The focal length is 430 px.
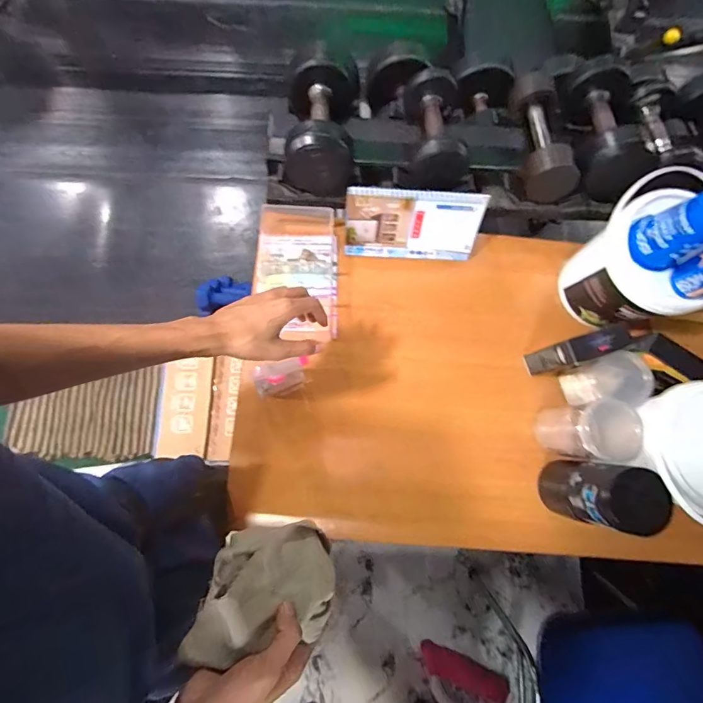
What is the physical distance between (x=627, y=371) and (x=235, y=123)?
5.997 feet

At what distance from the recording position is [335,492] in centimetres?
76.5

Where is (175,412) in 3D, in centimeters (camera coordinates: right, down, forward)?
(-48.8, 16.8, 120.1)

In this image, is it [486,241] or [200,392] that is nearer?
[486,241]

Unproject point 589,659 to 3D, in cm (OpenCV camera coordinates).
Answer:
(75.1, 97.1, 136.4)

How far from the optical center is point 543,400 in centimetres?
83.8

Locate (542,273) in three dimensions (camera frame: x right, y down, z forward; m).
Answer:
(0.397, -0.163, 0.899)

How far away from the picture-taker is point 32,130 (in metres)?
1.888

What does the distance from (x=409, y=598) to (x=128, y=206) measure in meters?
1.867

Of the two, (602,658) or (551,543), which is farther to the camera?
(602,658)

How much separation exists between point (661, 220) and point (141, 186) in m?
1.948

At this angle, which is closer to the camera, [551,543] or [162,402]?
[551,543]

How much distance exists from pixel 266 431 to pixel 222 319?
1.064 ft

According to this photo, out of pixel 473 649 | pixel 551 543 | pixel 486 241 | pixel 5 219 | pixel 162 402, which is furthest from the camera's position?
pixel 5 219

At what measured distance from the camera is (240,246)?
1816 millimetres

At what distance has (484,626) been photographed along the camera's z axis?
1543mm

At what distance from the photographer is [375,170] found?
0.848 m

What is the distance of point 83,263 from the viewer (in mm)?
1764

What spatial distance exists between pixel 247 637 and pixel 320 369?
48.3cm

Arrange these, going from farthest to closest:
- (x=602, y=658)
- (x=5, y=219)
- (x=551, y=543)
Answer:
(x=5, y=219)
(x=602, y=658)
(x=551, y=543)

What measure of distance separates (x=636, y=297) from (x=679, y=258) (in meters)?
0.078

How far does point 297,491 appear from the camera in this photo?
765mm

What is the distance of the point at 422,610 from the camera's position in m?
1.519
